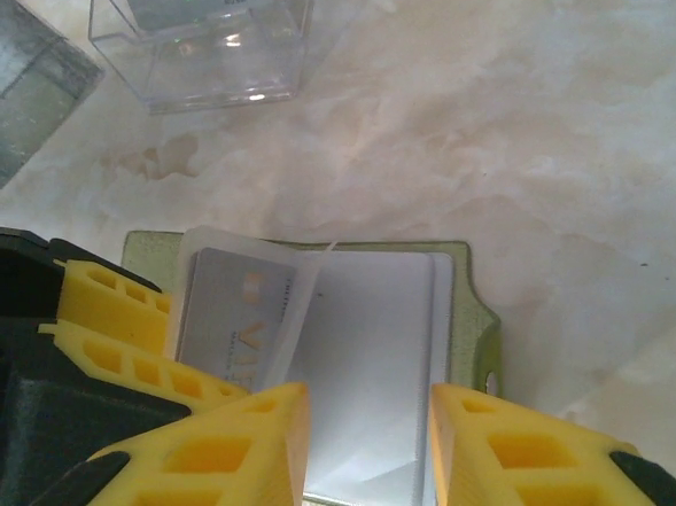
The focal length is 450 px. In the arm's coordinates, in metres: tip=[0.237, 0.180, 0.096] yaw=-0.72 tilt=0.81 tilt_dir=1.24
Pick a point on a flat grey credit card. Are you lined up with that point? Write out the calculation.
Flat grey credit card: at (230, 311)
Going straight down, the gripper lands at: (455, 387)
Gap right in the picture ~ -0.068 m
Gap up in the picture ~ 0.027 m
Picture right, in the arm's axes = (cos(yaw), sin(yaw)) = (cos(-0.72), sin(-0.72)) = (0.752, -0.659)
Picture up, in the arm's axes = (-sin(yaw), cos(yaw)) = (0.659, 0.752)
Move = gap right * picture right + gap up * picture up = -0.068 * (0.752, -0.659) + 0.027 * (0.659, 0.752) = (-0.033, 0.065) m
New position = tip + move = (0.237, 0.180) + (-0.033, 0.065) = (0.204, 0.245) m
Length of the move = sqrt((-0.033)**2 + 0.065**2) = 0.073 m
Lined up (within 0.02 m)? 0.073 >= 0.02, so no
